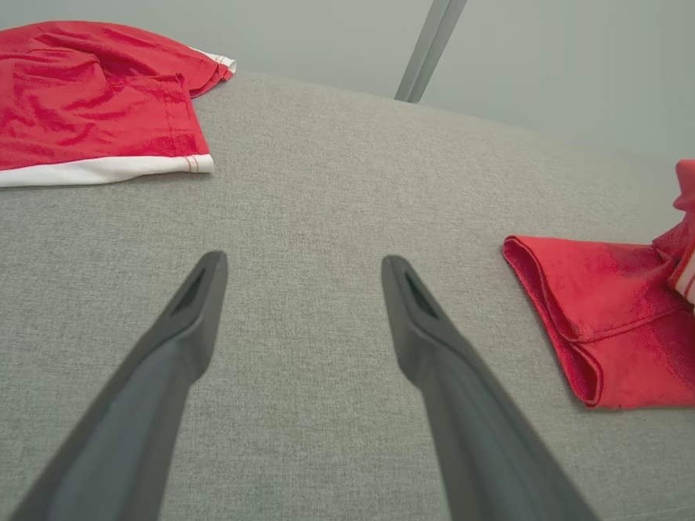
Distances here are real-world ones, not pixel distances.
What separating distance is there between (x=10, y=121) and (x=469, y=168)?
16.00 inches

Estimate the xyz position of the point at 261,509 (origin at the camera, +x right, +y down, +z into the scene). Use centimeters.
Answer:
(-4.0, 11.7, 17.7)

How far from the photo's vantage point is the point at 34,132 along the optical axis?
0.815 feet

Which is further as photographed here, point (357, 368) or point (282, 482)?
point (357, 368)

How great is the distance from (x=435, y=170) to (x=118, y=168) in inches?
10.95

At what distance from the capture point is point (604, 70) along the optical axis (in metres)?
0.879

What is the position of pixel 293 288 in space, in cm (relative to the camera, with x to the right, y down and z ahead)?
(-3.5, 1.8, 24.1)

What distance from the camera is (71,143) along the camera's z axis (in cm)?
25.4

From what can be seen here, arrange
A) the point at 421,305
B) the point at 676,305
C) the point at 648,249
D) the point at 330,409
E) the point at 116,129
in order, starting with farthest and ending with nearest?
the point at 648,249 → the point at 676,305 → the point at 116,129 → the point at 330,409 → the point at 421,305

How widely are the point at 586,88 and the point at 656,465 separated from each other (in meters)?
0.880

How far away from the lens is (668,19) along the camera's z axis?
2.692ft

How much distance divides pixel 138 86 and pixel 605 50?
93.7cm

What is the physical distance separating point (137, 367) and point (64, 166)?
0.236 meters

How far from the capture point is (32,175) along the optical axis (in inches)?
8.55

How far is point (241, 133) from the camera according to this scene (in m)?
0.327

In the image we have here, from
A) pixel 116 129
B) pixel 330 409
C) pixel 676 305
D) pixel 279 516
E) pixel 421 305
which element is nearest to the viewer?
pixel 421 305

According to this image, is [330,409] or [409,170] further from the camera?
[409,170]

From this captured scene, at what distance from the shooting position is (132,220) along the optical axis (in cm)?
23.1

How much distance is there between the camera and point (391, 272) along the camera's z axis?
0.328 feet

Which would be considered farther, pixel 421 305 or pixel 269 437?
pixel 269 437

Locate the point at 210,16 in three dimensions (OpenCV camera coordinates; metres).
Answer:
(-0.241, -0.437, 0.634)

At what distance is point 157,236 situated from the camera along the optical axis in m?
0.229

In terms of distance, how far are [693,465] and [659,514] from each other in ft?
0.157
